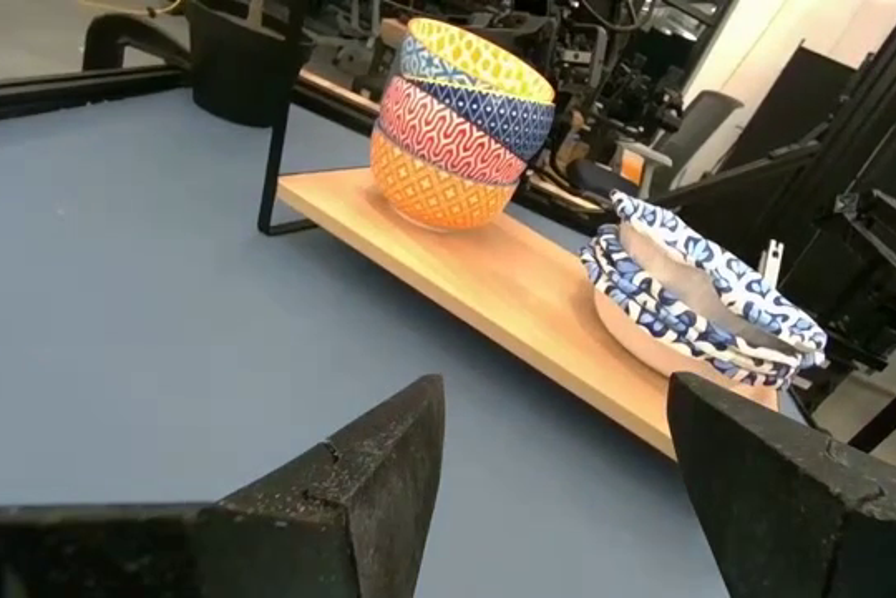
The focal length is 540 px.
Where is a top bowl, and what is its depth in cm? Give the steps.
Location: (453, 44)
Edges: (417, 40), (546, 79)
Span in pixels = √((546 − 417)² + (79 − 40)²) = 135 px
Real span ≈ 9.9 cm
Distance = focal length × real span ÷ span in pixels = 540 × 9.9 ÷ 135 = 39.6 cm
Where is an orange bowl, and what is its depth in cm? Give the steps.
Location: (445, 201)
Edges: (370, 164), (494, 215)
Span in pixels = √((494 − 370)² + (215 − 164)²) = 134 px
Real span ≈ 10.1 cm
Distance = focal length × real span ÷ span in pixels = 540 × 10.1 ÷ 134 = 40.7 cm
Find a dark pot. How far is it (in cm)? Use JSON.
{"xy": [246, 68], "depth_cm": 52.6}
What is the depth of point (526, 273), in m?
0.437
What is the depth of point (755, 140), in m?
3.625
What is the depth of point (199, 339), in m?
0.283
